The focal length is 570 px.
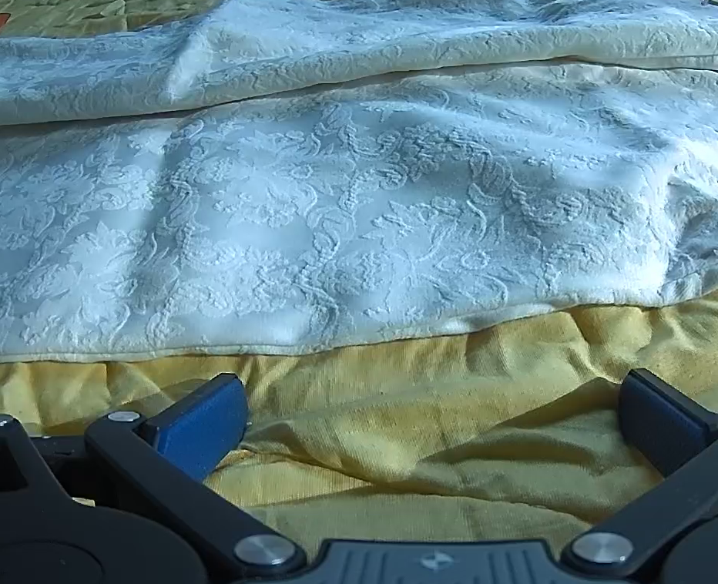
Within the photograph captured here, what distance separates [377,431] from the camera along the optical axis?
0.138 meters

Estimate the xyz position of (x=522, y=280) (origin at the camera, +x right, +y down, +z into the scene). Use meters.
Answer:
(0.047, -0.003, 0.163)

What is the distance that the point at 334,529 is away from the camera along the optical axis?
120mm

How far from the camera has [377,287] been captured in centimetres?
17.2

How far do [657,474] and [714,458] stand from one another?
0.050 metres

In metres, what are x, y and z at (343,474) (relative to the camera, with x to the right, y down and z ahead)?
(-0.004, 0.043, 0.133)

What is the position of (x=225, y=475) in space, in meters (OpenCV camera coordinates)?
(-0.034, 0.045, 0.135)

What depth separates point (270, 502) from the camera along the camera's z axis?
13.0 cm

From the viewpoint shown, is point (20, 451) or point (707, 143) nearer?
point (20, 451)

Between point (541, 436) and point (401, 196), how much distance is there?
104mm

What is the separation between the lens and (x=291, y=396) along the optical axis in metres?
0.150

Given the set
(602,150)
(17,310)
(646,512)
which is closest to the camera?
(646,512)

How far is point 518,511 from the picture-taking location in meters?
0.115

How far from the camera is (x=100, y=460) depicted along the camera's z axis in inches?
3.30

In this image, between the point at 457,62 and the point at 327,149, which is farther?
the point at 457,62

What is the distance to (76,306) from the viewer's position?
0.565 feet

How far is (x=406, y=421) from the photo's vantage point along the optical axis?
13.9 centimetres

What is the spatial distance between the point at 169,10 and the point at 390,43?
0.847 ft

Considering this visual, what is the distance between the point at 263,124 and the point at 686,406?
0.210 meters

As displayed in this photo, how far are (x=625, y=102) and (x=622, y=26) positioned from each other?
0.059 metres

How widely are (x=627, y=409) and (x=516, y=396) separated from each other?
28 mm

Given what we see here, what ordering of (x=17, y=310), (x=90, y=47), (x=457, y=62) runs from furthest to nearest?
1. (x=90, y=47)
2. (x=457, y=62)
3. (x=17, y=310)

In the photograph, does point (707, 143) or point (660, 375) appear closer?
point (660, 375)
